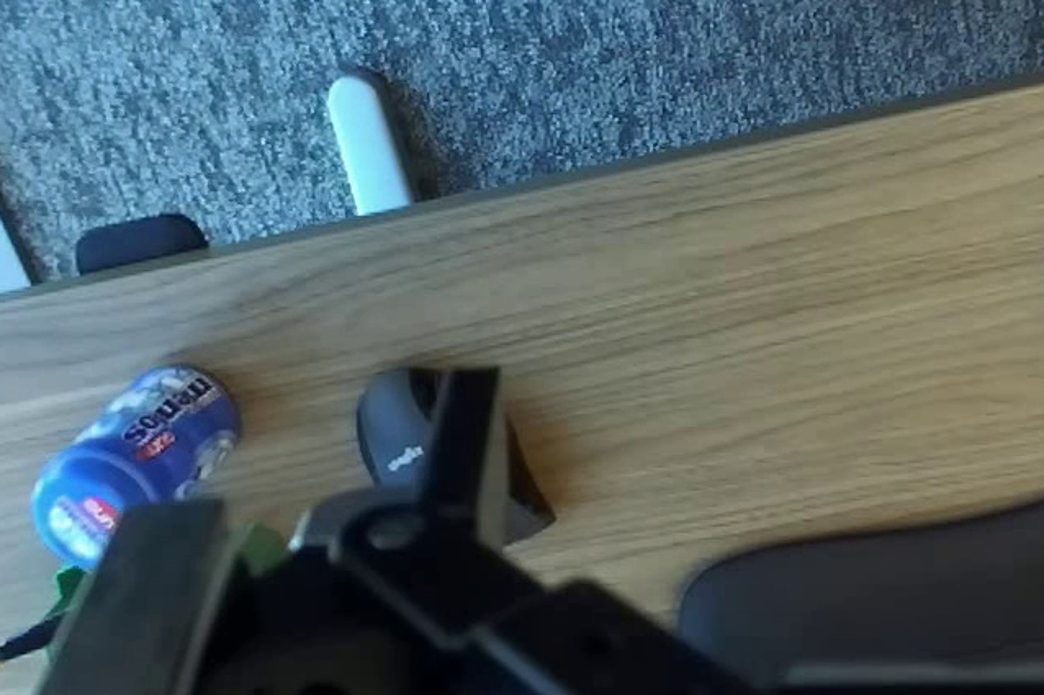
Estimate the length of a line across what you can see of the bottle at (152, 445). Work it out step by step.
Physical size ≈ 10.3 cm
Opposite edges: (49, 546), (218, 382)
Size in the image = √((218 − 49)² + (546 − 382)²) = 235 px
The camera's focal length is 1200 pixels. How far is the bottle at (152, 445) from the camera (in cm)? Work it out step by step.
Distance = focal length × physical size / size in the image = 1200 × 10.3 / 235 = 52.6 cm
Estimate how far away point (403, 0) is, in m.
1.250
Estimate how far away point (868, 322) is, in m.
0.527
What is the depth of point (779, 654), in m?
0.571
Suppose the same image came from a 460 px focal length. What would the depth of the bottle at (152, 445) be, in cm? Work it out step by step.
Distance = focal length × physical size / size in the image = 460 × 10.3 / 235 = 20.2 cm
